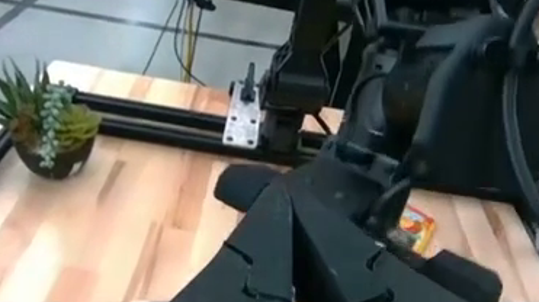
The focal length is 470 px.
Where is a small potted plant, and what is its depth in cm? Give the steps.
Location: (51, 124)
Opposite edges: (0, 74), (84, 163)
Size in pixels = √((84 - 0)² + (163 - 74)²) = 122 px
Physical size ≈ 14.7 cm
Depth = focal length × physical size / size in pixels = 470 × 14.7 / 122 = 56.6 cm
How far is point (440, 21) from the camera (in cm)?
27.0
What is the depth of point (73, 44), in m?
2.618
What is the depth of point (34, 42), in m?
2.575
